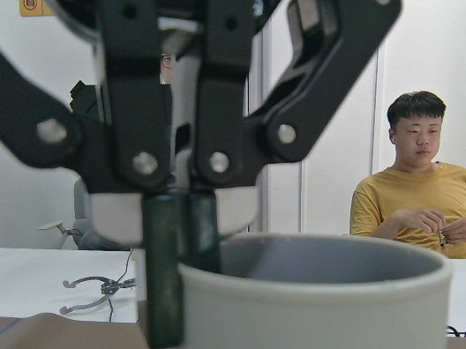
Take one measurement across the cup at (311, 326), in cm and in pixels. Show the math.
Actual size ≈ 7.2 cm
Opposite edges: (184, 326), (445, 326)
Apparent size = 445 − 184 = 261 px
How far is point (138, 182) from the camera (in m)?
0.106
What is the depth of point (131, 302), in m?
0.996
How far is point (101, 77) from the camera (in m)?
0.103
